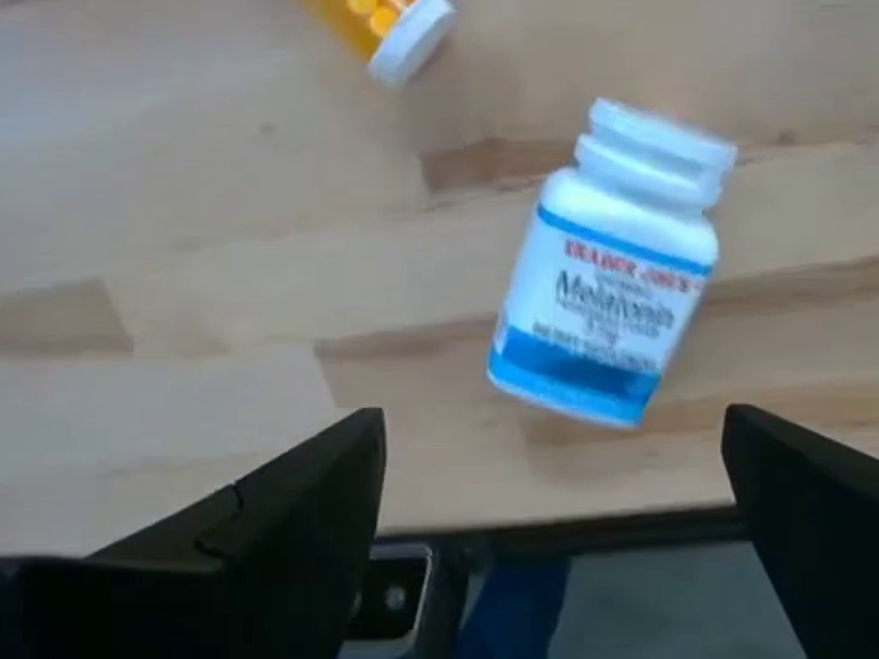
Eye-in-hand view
> How far does the white bottle located at (615, 263) extend at its longest?
[A] 4.1 cm
[B] 16.0 cm
[C] 8.1 cm
[D] 2.1 cm
C
> I'm wondering whether the white bottle located at (615, 263) is less wide than 3.5 cm.
[A] Yes
[B] No
B
